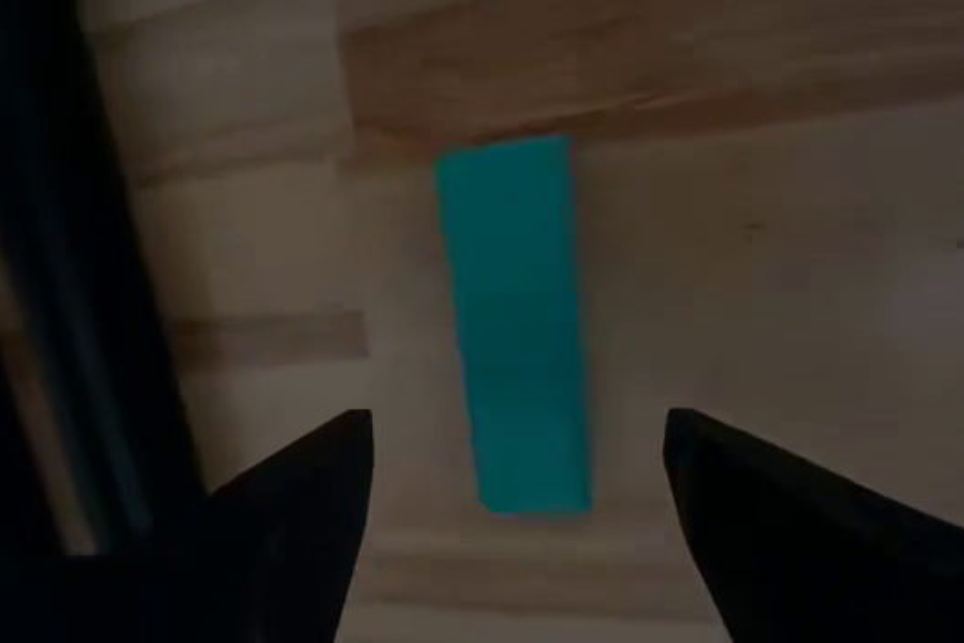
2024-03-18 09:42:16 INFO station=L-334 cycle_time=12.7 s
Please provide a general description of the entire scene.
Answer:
The dimly lit view shows a teal rectangular block lying on a wooden surface with lighter and darker strips. Two dark gripper fingers extend into the frame from the lower left and lower right, with a gap between them. A long dark object runs along the left side of the image.
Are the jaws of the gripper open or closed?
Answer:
Open
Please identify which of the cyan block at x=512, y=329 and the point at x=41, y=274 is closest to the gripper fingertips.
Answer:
the cyan block
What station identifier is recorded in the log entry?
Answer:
L-334
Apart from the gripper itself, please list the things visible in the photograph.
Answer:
A teal block, a wooden surface and a long dark object
